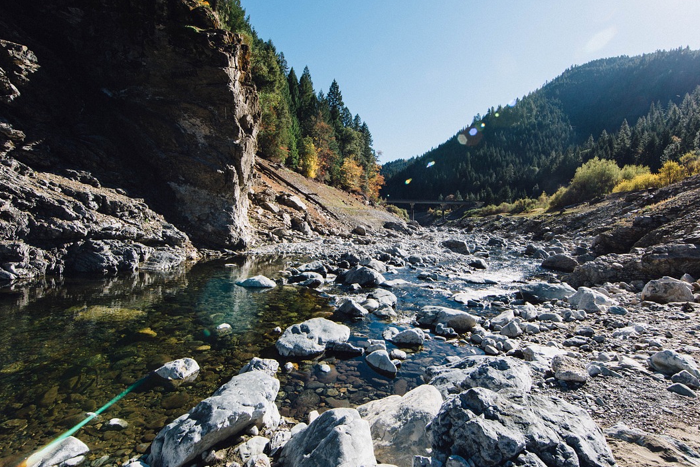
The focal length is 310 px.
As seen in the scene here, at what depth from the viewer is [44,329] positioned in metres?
7.67

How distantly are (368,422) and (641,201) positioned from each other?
31.9 meters

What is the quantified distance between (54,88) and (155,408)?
66.2ft

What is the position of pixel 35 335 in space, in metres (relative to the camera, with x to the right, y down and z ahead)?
(-7.07, 2.27, 7.32)

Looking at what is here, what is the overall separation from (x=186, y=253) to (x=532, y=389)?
1720 centimetres

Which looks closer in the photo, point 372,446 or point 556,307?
point 372,446

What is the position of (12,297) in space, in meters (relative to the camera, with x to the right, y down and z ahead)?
(-10.27, 1.90, 9.86)

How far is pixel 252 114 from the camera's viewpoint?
74.2 feet

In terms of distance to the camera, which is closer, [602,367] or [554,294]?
[602,367]

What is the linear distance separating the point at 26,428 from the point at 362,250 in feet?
63.2

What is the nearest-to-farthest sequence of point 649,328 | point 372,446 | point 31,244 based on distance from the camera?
point 372,446 < point 649,328 < point 31,244

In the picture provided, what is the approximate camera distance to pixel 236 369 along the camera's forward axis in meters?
6.14

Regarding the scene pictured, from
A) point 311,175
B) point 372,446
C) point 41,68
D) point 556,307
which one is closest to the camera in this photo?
point 372,446

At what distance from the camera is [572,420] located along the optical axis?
293 cm

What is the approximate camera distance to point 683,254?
31.8ft

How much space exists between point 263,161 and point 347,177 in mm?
21267

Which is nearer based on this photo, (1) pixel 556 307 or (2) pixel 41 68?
(1) pixel 556 307

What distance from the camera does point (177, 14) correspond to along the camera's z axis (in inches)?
711

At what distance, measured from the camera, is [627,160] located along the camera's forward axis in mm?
67363

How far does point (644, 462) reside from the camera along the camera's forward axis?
9.17 ft

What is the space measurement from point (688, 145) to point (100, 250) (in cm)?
8232

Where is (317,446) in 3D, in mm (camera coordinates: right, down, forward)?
(-332, 2182, 3338)

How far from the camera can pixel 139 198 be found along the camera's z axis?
1722cm
